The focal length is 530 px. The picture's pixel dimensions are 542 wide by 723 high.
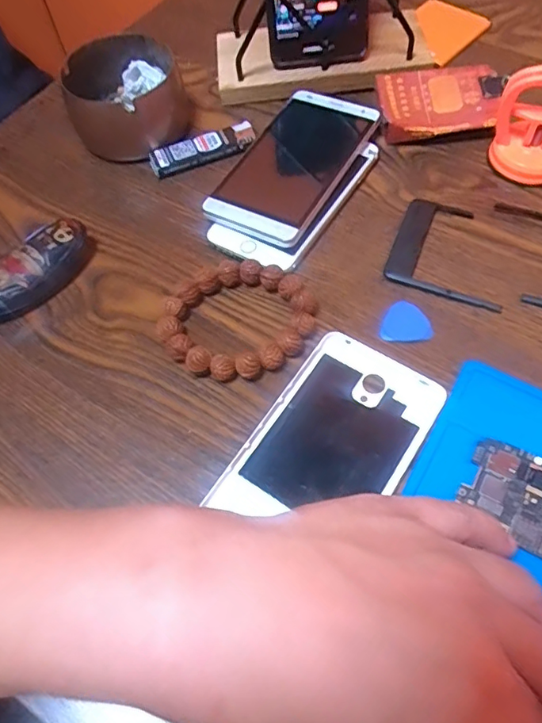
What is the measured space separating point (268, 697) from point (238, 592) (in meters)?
0.029

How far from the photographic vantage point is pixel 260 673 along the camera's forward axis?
0.150 m

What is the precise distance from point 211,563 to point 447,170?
328mm

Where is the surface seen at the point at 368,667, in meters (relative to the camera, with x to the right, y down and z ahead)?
(0.028, 0.089, 0.154)

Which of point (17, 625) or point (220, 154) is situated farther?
point (220, 154)

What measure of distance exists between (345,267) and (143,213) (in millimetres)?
152

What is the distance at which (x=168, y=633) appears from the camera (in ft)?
0.494

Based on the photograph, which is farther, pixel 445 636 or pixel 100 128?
pixel 100 128

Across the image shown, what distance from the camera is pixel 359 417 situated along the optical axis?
289 mm

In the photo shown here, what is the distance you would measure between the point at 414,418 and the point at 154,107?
28.2cm

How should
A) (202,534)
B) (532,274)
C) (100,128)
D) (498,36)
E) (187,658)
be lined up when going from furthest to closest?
1. (498,36)
2. (100,128)
3. (532,274)
4. (202,534)
5. (187,658)

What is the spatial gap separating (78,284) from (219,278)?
95 millimetres

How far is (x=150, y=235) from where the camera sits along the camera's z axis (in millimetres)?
369

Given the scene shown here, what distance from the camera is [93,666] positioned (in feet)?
0.499

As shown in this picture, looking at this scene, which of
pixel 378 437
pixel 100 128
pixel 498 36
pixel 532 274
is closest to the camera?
pixel 378 437

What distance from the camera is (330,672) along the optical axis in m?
0.153

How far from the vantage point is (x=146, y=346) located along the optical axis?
31.9 cm

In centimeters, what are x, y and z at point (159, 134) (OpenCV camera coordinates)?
(-8.3, -16.9, 39.3)

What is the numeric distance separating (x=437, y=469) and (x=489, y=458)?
1.06 inches

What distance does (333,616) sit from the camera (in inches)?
6.18

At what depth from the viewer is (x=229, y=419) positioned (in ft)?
0.959

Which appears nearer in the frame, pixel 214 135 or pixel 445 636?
pixel 445 636

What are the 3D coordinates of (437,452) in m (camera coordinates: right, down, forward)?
(0.086, 0.047, 0.274)
